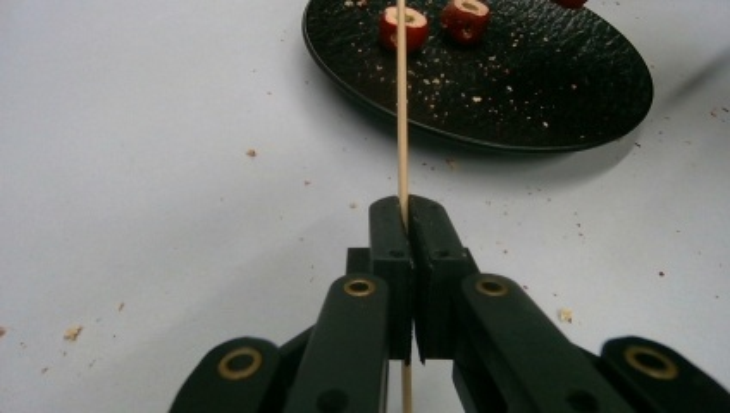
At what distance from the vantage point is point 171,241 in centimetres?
14.6

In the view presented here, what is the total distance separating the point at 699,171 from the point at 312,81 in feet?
0.724

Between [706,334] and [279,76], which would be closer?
[706,334]

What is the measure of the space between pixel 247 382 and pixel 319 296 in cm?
8.6

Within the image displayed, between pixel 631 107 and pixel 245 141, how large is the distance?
0.662 ft

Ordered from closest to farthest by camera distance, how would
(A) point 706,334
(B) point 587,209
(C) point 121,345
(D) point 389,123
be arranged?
(C) point 121,345 < (A) point 706,334 < (B) point 587,209 < (D) point 389,123

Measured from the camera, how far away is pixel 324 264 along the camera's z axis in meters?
0.146

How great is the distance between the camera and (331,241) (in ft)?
0.500

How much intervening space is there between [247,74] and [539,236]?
0.586ft

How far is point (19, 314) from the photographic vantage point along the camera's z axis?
0.124 meters

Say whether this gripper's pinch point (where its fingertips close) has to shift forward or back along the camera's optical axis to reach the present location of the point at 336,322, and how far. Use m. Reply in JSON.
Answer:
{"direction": "back", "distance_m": 0.052}

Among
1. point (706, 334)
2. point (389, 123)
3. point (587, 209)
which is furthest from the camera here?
point (389, 123)

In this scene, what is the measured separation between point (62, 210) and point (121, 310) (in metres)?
0.055

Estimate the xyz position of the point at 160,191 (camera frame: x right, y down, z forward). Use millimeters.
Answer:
(-88, -6, 160)

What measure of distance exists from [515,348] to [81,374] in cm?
12.9

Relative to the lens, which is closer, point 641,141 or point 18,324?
point 18,324

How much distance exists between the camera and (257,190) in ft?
0.541

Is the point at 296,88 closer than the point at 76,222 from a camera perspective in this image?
No

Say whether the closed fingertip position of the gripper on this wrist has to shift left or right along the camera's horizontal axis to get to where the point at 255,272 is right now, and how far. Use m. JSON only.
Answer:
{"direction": "left", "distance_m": 0.051}

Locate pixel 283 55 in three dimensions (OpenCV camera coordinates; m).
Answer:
(-0.051, -0.094, 0.231)

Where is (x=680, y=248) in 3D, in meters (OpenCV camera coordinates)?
(0.143, 0.019, 0.167)

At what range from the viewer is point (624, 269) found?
157 millimetres

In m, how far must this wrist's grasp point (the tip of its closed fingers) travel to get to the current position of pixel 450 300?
0.041

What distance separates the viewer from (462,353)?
0.072m

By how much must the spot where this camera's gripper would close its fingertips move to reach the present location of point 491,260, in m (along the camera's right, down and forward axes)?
(0.042, 0.015, 0.041)

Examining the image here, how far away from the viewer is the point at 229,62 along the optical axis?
0.727ft

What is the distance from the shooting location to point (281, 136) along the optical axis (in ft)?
0.614
